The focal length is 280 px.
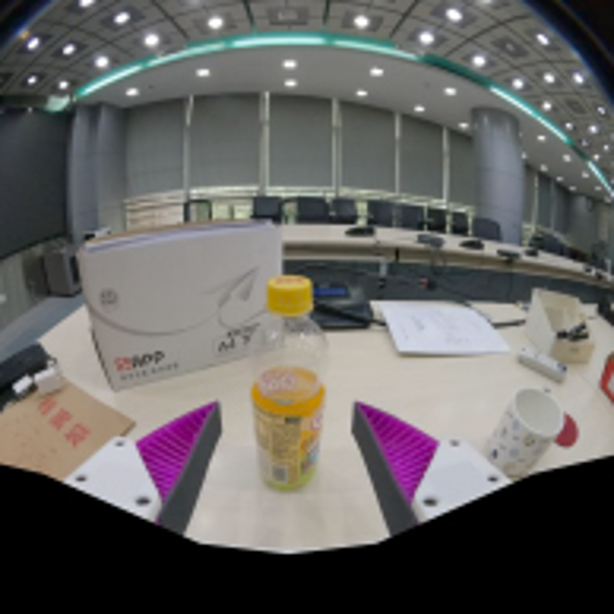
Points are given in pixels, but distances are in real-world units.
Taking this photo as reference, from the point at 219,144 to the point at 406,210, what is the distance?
3.691 m

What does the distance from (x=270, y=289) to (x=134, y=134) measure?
18.332 feet

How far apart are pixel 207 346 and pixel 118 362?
14.6 centimetres

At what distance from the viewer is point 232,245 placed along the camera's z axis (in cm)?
38.1

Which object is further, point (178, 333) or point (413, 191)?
point (413, 191)

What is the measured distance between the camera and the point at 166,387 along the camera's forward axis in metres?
0.375

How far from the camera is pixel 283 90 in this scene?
12.253 ft

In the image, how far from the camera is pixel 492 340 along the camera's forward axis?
0.518m

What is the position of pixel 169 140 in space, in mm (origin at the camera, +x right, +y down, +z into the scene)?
(-2421, -2996, 3841)

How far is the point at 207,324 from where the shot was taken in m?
0.402

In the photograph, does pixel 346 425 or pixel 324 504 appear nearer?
pixel 324 504

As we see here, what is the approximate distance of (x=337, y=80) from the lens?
3240mm

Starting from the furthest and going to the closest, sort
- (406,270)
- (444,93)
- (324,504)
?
1. (444,93)
2. (406,270)
3. (324,504)

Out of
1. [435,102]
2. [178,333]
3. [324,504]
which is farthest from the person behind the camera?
[435,102]

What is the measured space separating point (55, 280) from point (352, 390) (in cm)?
399.8

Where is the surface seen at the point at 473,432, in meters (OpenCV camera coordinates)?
(0.231, 0.171, 0.298)

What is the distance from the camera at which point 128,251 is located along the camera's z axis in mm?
296

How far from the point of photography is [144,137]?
3661 mm

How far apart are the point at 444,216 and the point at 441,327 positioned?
6.003 m

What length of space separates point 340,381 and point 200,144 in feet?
16.693

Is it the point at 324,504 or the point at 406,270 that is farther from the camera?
the point at 406,270

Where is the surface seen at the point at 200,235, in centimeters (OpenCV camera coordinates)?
(-14.4, -9.7, 35.0)

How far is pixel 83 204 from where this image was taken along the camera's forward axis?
9.656 ft
